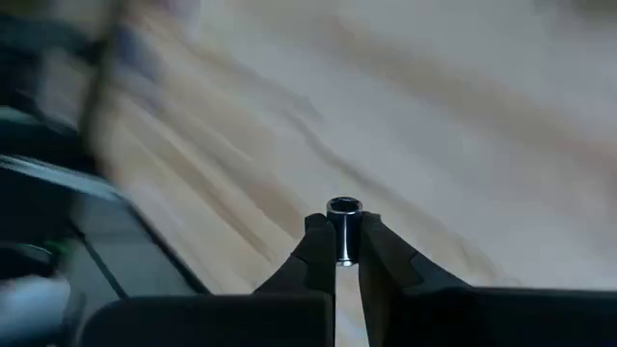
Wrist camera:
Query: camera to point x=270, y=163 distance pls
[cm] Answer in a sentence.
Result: The camera depth at point x=270, y=163 is 34.3 cm.
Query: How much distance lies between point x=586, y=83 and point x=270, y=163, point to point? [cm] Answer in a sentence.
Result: The segment joining point x=586, y=83 and point x=270, y=163 has a length of 27.0 cm.
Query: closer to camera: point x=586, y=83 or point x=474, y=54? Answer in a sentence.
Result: Depth-wise, of point x=586, y=83 and point x=474, y=54, the nearer is point x=586, y=83.
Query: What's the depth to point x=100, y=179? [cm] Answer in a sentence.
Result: Point x=100, y=179 lies at roughly 52.7 cm from the camera.
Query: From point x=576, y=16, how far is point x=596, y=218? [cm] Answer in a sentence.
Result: The vector from point x=576, y=16 to point x=596, y=218 has a length of 13.4 cm.
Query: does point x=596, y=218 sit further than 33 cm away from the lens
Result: Nope.
